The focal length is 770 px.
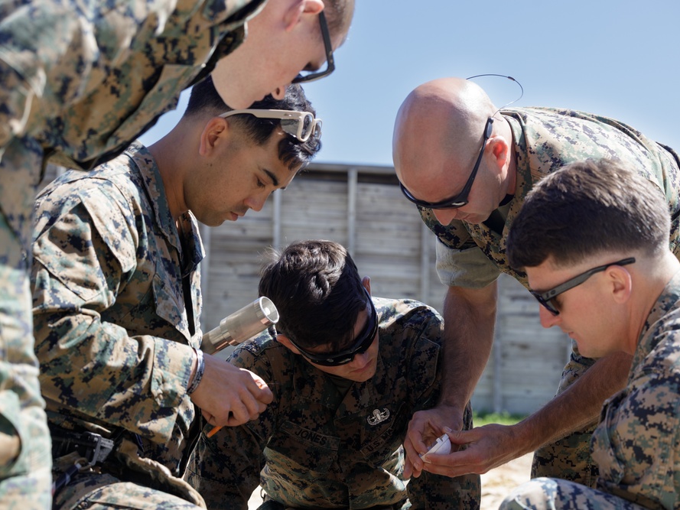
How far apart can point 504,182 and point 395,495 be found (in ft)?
6.03

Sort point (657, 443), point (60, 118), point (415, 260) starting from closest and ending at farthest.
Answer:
point (60, 118) → point (657, 443) → point (415, 260)

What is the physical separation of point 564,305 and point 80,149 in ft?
5.24

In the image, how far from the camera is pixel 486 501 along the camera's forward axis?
5.45 m

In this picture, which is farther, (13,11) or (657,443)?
(657,443)

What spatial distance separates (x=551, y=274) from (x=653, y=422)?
595mm

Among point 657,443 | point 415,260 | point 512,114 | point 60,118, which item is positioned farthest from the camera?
point 415,260

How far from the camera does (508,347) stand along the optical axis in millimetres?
12753

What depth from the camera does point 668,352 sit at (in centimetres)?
224

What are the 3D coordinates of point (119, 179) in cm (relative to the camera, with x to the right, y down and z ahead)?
(-82, -28, 289)

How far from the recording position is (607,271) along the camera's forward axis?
2480 millimetres

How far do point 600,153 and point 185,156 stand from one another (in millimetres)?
1791

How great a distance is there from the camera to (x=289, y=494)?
424 cm

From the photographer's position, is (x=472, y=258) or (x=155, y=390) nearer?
(x=155, y=390)

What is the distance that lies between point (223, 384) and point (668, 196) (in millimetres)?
2084

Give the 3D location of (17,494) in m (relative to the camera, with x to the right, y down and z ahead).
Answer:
(-0.66, 0.49, 1.59)

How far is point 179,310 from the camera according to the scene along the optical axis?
3.01 meters

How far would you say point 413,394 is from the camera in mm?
4208

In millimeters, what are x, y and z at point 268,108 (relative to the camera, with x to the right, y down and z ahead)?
(-305, -623, 3286)

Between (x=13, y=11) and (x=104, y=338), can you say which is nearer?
(x=13, y=11)

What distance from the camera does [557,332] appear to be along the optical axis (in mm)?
12802

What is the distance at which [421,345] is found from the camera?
4286mm

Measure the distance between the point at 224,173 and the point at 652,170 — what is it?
1852 mm
